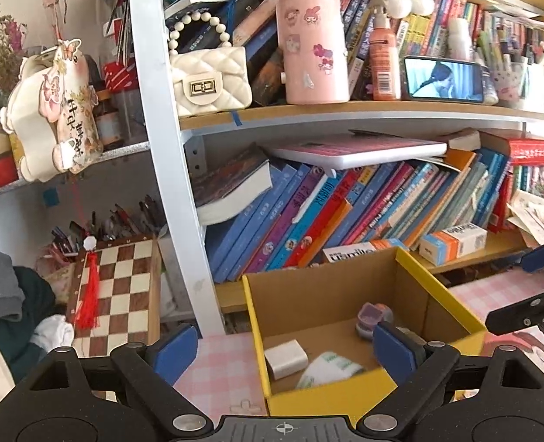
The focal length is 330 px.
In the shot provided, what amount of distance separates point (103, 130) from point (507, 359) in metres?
0.53

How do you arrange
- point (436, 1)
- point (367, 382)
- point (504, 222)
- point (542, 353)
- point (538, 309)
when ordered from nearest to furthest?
point (538, 309) < point (367, 382) < point (542, 353) < point (436, 1) < point (504, 222)

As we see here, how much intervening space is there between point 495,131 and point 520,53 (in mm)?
319

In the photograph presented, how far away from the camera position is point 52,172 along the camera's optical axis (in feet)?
1.07

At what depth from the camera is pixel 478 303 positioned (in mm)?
470

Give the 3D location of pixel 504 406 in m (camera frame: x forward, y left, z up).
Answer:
(0.050, -0.052, -0.041)

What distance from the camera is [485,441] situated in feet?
0.14

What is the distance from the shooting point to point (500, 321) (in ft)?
0.54

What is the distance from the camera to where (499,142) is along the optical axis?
59.8cm

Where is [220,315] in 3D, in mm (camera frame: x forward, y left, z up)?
(481, 80, -144)

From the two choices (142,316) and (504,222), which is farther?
(504,222)

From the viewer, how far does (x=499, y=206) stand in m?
0.59

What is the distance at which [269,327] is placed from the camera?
47.1cm

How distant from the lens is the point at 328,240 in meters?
0.56

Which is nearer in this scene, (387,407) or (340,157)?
(387,407)

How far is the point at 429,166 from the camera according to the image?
527mm

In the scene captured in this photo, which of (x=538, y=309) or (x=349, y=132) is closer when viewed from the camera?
(x=538, y=309)

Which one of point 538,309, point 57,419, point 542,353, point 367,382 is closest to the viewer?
point 57,419

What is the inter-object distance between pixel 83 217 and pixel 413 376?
780mm

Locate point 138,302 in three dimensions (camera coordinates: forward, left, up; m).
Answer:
(0.413, 0.185, -0.109)

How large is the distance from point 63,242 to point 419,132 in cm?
83.6

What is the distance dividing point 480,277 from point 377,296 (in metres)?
0.32

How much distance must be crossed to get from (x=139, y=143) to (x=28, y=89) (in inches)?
7.99
